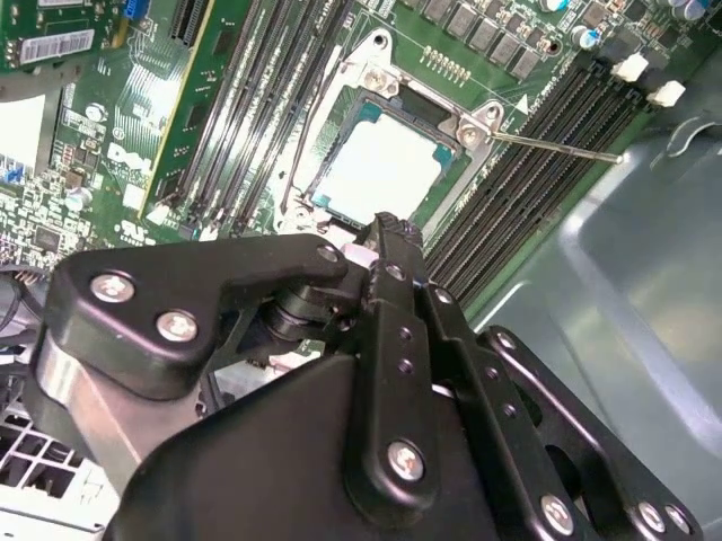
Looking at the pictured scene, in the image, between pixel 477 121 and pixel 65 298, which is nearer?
pixel 65 298

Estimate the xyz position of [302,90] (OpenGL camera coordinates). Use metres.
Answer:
(-0.023, 0.074, -0.185)

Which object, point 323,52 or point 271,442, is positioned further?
point 323,52

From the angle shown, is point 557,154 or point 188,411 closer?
point 188,411

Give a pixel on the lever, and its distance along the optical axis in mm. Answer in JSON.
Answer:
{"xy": [553, 148], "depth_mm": 198}

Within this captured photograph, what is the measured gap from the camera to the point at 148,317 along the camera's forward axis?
66mm

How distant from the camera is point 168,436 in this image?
0.063 m

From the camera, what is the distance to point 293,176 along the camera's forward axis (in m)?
0.205

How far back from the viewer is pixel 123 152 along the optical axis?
0.201 meters

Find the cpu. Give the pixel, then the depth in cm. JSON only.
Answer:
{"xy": [389, 169], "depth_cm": 19.7}

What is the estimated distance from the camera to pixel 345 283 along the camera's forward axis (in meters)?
0.116

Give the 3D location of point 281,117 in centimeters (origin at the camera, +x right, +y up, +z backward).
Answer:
(-3.3, 6.4, -19.1)

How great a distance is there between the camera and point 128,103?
0.619 ft

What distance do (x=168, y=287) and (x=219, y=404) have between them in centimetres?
17.2

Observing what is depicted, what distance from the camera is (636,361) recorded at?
0.156m

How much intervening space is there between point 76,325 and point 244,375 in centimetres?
24.7

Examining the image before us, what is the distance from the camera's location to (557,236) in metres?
0.219

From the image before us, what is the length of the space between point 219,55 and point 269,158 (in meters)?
0.048

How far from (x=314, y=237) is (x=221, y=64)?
97 mm
